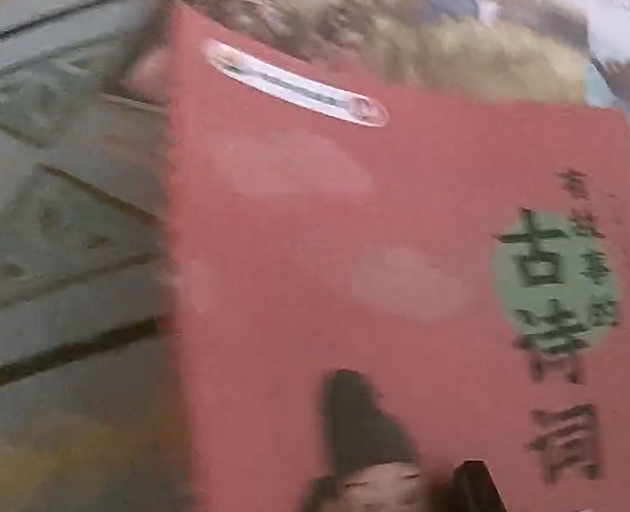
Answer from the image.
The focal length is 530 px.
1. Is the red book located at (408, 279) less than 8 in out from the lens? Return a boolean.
True
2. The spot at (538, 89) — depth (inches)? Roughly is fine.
8 in.
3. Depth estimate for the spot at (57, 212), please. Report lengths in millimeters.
153 mm.
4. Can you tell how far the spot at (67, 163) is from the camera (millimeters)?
158 mm.
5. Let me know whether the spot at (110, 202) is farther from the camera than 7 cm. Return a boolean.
True
